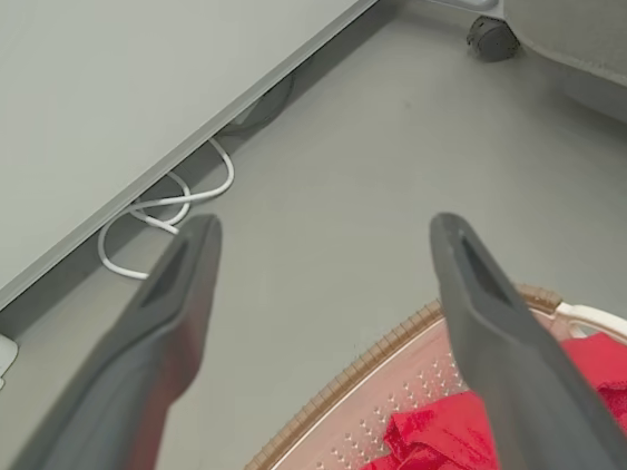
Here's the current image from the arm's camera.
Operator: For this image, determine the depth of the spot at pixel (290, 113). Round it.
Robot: I'd estimate 0.72 m.
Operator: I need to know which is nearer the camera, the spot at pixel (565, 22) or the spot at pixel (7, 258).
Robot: The spot at pixel (565, 22), by the look of it.
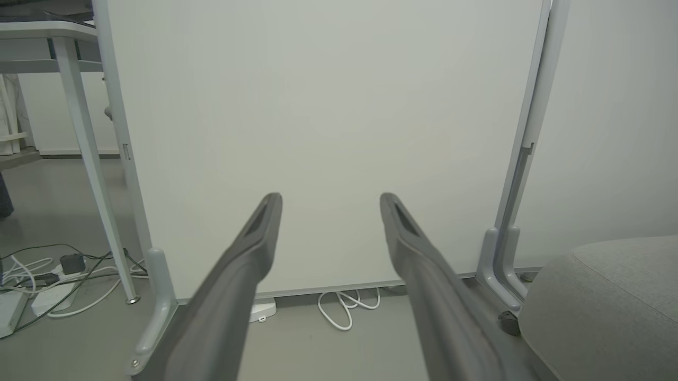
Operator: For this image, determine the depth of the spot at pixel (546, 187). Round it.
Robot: I'd estimate 0.77 m.
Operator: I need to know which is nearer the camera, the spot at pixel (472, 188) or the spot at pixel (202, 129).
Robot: The spot at pixel (202, 129), by the look of it.
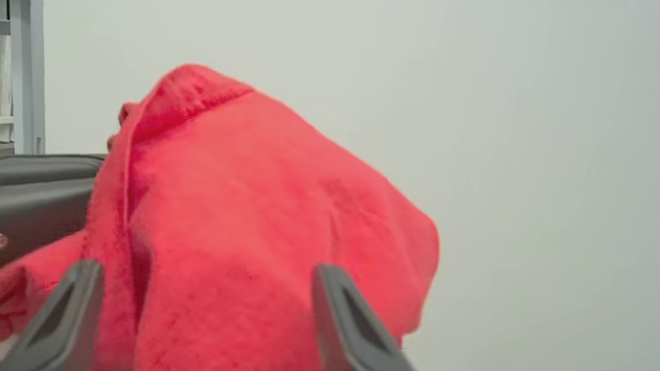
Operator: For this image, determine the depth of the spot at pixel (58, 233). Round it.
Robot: I'd estimate 0.14 m.
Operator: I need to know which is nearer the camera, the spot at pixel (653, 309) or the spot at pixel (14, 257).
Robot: The spot at pixel (14, 257), by the look of it.
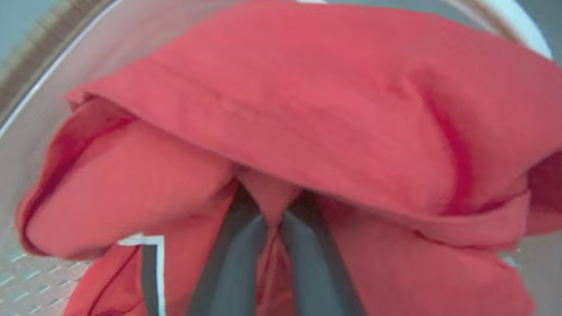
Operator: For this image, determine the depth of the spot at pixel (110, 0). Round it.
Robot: I'd estimate 0.12 m.
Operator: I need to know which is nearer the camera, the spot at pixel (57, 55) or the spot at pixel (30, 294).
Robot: The spot at pixel (57, 55), by the look of it.
